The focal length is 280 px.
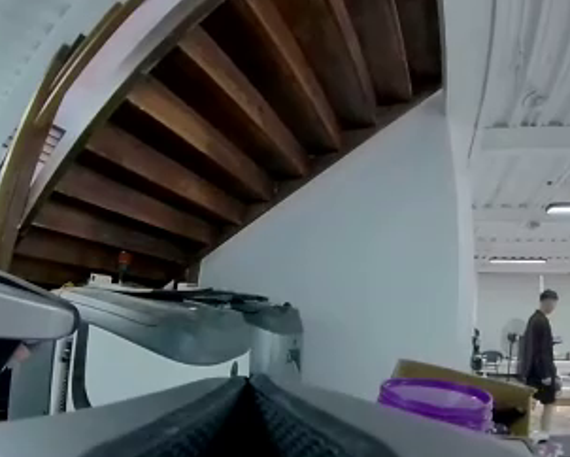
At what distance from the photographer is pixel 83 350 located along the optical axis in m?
0.536

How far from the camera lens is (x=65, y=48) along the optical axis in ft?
4.067

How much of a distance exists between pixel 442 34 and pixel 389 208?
101.5 cm

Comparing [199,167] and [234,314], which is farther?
[199,167]

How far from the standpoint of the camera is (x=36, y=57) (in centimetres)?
148.0

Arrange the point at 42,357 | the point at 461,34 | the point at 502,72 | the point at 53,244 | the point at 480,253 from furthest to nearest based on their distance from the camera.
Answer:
the point at 480,253 → the point at 502,72 → the point at 53,244 → the point at 461,34 → the point at 42,357

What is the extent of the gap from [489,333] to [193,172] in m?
6.057

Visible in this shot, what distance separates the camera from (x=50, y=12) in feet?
3.960

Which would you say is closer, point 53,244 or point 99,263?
point 53,244

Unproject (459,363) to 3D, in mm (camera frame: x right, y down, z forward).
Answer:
(996, 747, 1400)

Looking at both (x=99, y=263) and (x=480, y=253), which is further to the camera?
(x=480, y=253)

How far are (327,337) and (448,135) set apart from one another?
1.489 meters

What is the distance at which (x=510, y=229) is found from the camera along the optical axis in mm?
4039

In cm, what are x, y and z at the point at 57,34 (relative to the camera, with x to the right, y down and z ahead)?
(-129.2, -115.2, 117.7)

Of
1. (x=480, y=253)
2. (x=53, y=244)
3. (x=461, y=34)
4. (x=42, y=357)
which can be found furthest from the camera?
(x=480, y=253)

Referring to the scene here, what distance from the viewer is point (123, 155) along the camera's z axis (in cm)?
116.3

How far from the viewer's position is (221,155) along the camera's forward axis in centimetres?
145.8

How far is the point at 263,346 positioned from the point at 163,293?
635 mm

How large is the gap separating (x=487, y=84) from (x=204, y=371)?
1.953 meters

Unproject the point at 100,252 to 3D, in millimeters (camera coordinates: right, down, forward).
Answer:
(-1236, 155, 1688)

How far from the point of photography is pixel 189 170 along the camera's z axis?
154.6 centimetres

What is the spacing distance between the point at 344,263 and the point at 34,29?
2.628 meters

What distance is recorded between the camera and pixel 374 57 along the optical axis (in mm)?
1421
